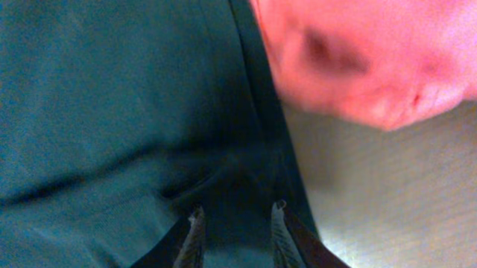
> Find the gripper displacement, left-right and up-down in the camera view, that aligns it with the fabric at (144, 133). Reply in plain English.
Lining the jaws up with the fabric at (144, 133) requires a translation of 4.8 centimeters left and 1.8 centimeters up.
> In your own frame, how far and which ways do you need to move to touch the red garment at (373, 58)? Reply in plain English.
In the tool frame, the red garment at (373, 58) is offset from the fingertips by 5.3 centimeters right, 5.9 centimeters up and 2.5 centimeters forward.
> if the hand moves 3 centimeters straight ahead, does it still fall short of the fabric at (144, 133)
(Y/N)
Y
